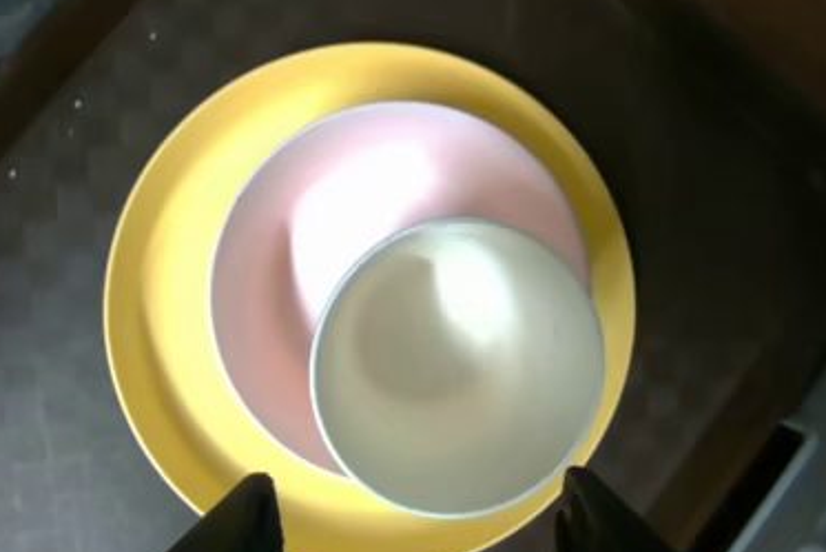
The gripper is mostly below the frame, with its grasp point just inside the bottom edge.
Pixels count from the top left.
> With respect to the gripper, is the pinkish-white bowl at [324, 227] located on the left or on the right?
left
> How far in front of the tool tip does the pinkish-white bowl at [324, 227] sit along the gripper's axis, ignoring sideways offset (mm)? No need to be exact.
171
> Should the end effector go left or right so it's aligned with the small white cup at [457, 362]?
right
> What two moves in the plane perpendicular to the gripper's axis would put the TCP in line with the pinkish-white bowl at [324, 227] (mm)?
left 30, down 23
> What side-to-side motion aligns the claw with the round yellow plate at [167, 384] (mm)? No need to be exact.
left 87
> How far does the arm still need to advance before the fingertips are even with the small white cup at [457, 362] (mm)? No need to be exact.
147
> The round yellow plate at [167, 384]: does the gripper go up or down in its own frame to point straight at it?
down
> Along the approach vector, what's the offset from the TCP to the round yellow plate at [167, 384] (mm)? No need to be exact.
147
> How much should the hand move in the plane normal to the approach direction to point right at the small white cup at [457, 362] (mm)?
right 17, down 65
